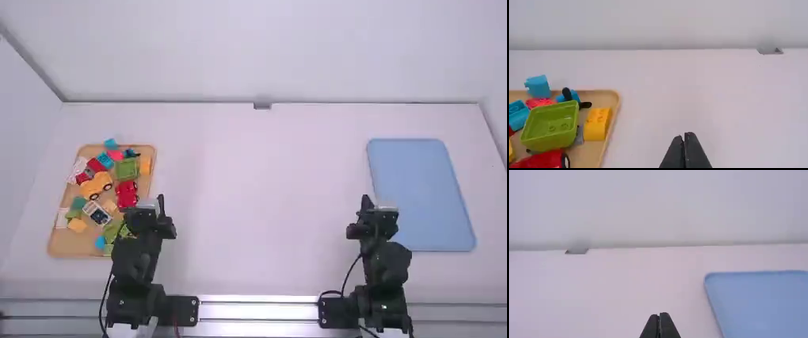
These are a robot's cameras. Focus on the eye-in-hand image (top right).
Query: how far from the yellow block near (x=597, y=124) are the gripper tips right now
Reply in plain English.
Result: I'd put it at 0.261 meters.
